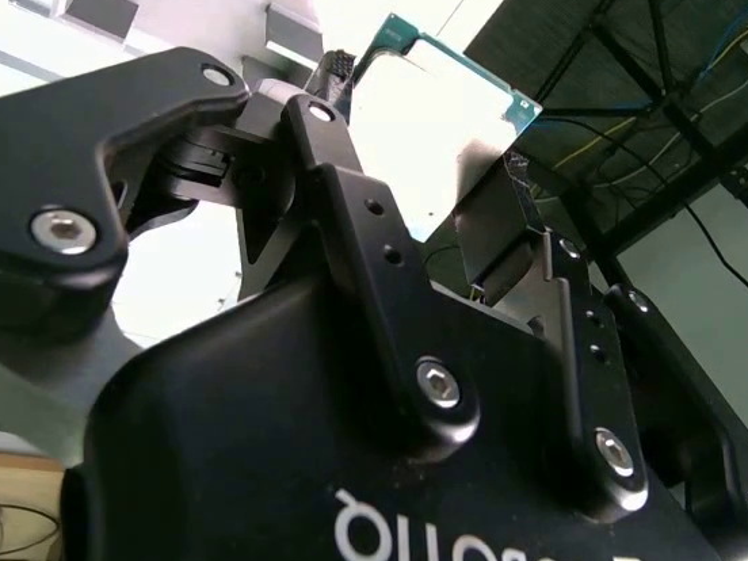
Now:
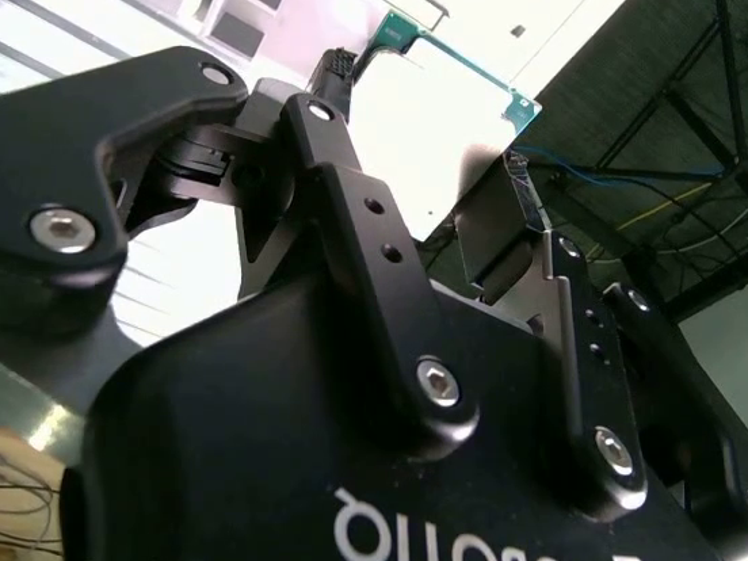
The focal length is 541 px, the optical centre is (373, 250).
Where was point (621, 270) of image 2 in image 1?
[559, 208]
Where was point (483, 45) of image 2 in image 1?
[398, 2]
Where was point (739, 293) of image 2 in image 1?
[670, 221]
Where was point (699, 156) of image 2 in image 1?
[626, 88]
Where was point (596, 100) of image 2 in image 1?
[524, 40]
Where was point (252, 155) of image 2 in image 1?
on the gripper
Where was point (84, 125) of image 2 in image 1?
on the gripper
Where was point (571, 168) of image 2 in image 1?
hidden
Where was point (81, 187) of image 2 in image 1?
on the gripper
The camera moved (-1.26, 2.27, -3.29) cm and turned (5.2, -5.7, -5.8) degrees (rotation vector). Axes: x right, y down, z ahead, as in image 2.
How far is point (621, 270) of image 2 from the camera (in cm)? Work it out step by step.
Same point in image 1: (559, 208)
Lens distortion: small
Corrected for the turn = (559, 208) rotated by (-5.2, 5.7, 5.8) degrees = (622, 279)
Shift in y = 279 - 270 = 9 px, too small to triangulate
Estimated depth ~ 163.0 cm
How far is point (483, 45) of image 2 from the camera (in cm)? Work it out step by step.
Same point in image 1: (398, 2)
Lens distortion: small
Corrected for the turn = (398, 2) rotated by (-5.2, 5.7, 5.8) degrees = (472, 63)
Shift in y = 63 - 45 = 18 px
Pixels from centre = 63 - 250 = -187 px
Depth = (focal length * move down - pixels from centre * move ahead) / shift = (541 * 2.27 - (-187) * (-3.29)) / 18 = (1228.07 - 615.23) / 18 = 612.84 / 18 = 34.0 cm
